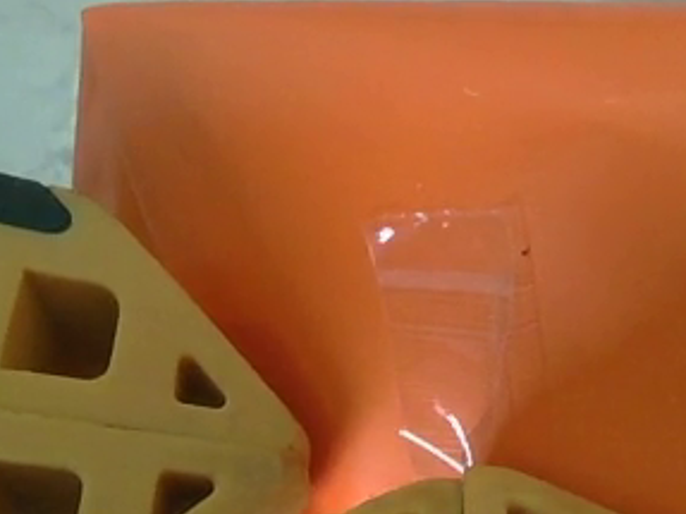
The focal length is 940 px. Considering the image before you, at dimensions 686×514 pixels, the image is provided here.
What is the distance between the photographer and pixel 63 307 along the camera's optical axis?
10.4 cm

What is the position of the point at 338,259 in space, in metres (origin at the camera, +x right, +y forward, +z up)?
(0.000, 0.102, 0.000)

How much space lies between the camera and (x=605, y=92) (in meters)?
0.08

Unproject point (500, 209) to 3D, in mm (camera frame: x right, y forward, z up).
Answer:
(15, 86, 4)

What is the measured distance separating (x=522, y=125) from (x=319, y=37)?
30mm

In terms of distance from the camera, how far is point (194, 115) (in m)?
0.12

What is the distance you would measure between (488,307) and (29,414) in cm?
4.4

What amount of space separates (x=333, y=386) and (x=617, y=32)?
0.05 meters

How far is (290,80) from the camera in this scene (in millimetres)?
106

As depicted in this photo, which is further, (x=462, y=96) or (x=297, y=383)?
(x=297, y=383)

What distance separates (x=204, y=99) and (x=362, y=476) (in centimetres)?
4.8

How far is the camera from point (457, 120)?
8.8 centimetres

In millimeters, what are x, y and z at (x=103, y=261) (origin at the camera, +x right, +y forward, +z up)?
(-25, 102, 0)

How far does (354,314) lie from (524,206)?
25 millimetres

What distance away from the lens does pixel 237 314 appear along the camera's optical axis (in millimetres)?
116

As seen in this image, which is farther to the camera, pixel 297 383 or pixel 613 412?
pixel 297 383

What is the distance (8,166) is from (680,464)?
1.459 ft

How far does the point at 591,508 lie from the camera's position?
8.2 centimetres

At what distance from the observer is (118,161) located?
0.426 feet

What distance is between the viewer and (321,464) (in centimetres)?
10.9

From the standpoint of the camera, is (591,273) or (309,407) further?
(309,407)
